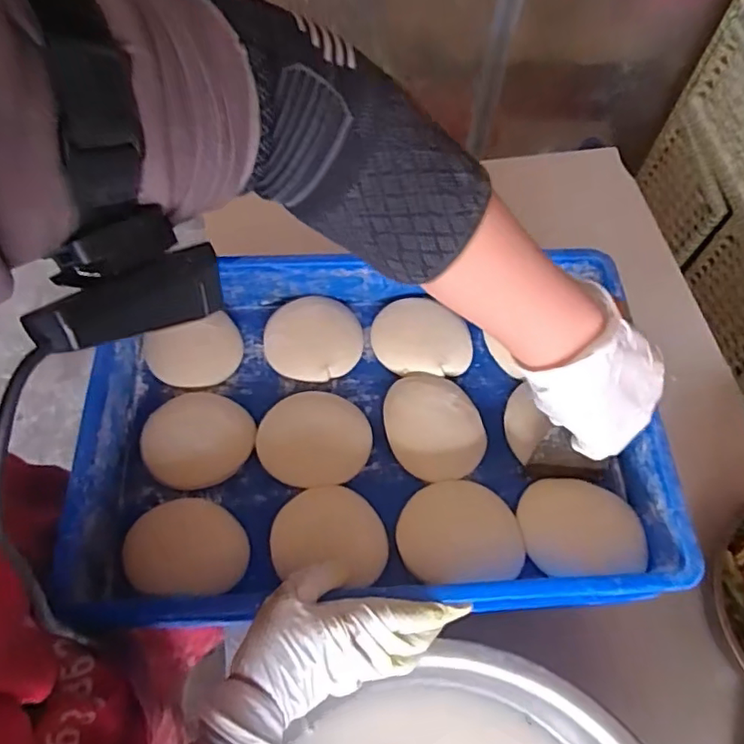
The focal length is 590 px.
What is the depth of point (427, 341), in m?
0.557
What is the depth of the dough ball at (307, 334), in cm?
56.6
